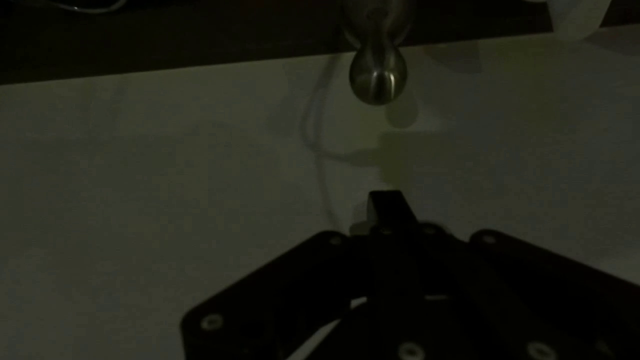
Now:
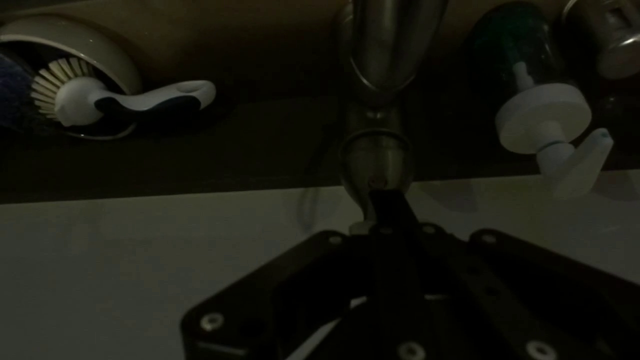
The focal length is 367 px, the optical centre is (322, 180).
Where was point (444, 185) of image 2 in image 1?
[450, 48]
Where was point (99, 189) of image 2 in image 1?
[102, 66]
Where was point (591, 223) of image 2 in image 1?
[597, 79]
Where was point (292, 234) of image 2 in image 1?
[296, 103]
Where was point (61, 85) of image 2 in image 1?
out of view
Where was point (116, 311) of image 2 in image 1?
[135, 177]
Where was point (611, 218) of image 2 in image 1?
[618, 74]
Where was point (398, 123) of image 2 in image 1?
out of view
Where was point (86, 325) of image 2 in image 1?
[109, 190]
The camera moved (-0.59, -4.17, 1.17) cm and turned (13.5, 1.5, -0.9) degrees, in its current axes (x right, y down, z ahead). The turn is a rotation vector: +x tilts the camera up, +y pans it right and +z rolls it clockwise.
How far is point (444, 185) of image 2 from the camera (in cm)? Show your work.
In image 1: (450, 48)
Lens distortion: small
Without the rotation = (450, 48) rotated by (-13.5, -1.5, 0.9) degrees = (434, 142)
Disparity in y = 142 - 185 = -43 px
Pixels from centre = 142 - 180 = -38 px
Depth = (focal length × move down - pixels from centre × move ahead) / disparity = (367 × (-4.17) - (-38) × 1.17) / (-43) = (-1530.39 - (-44.46)) / (-43) = -1485.93 / (-43) = 34.6 cm
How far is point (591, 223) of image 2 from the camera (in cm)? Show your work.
In image 1: (597, 79)
Lens distortion: small
Without the rotation = (597, 79) rotated by (-13.5, -1.5, 0.9) degrees = (574, 173)
Disparity in y = 173 - 223 = -50 px
Pixels from centre = 173 - 180 = -7 px
Depth = (focal length × move down - pixels from centre × move ahead) / disparity = (367 × (-4.17) - (-7) × 1.17) / (-50) = (-1530.39 - (-8.19)) / (-50) = -1522.2 / (-50) = 30.4 cm
